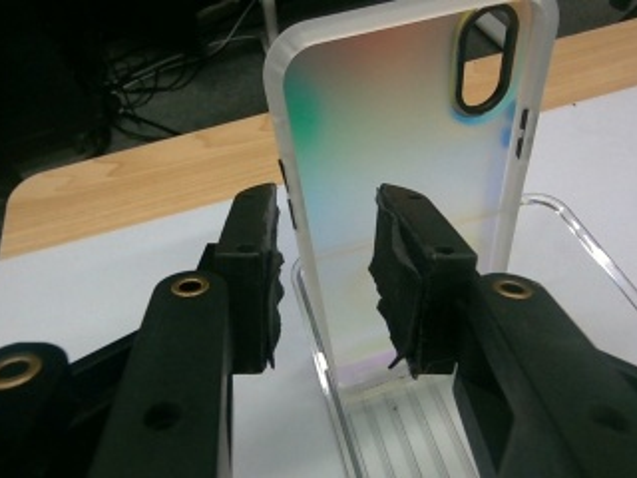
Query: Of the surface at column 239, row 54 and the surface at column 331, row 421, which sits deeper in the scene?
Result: surface at column 239, row 54
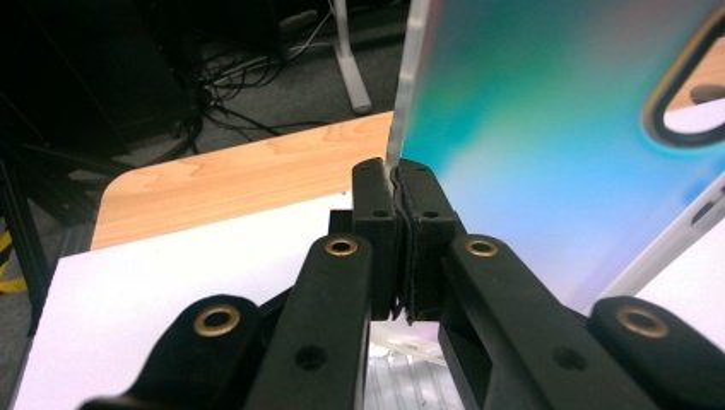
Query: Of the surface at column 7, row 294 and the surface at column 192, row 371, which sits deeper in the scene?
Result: surface at column 7, row 294
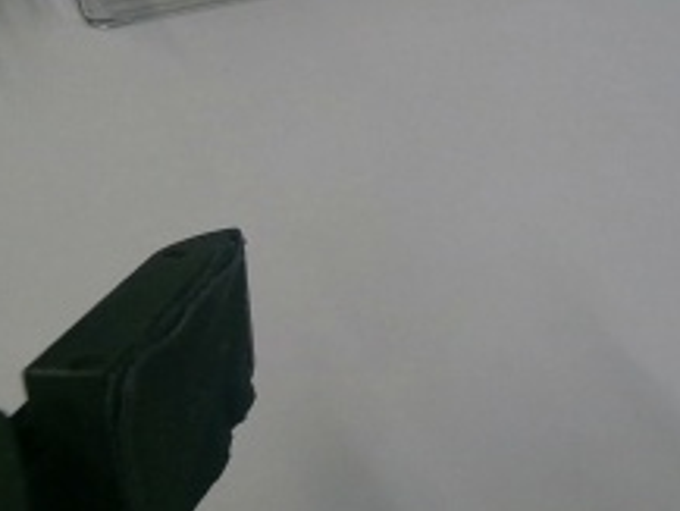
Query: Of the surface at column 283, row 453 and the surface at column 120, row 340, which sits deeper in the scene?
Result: surface at column 283, row 453
